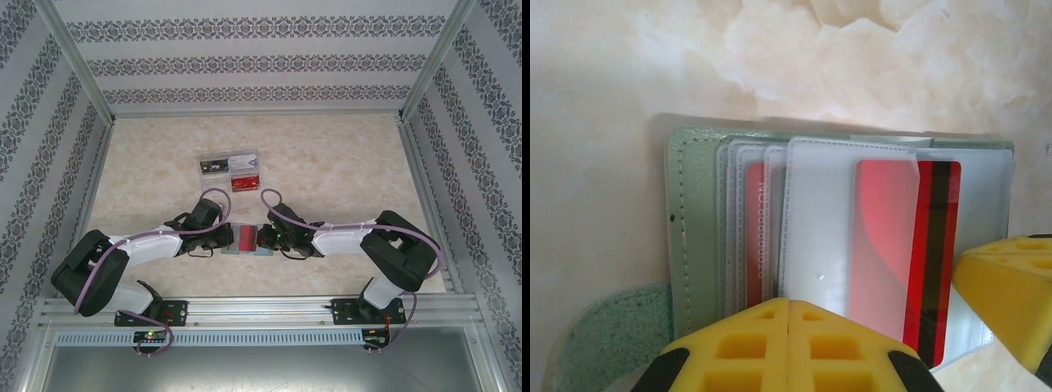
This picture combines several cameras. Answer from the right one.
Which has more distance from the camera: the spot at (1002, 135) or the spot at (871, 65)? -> the spot at (1002, 135)
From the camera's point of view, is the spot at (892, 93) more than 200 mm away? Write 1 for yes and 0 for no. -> 0
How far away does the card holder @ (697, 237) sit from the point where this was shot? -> 84 mm
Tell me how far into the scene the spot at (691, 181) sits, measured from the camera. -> 82 mm
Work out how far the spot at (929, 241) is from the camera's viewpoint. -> 121 mm
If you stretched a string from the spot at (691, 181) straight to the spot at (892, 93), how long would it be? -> 82 mm
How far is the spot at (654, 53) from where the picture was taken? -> 79 mm
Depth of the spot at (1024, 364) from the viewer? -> 107 mm
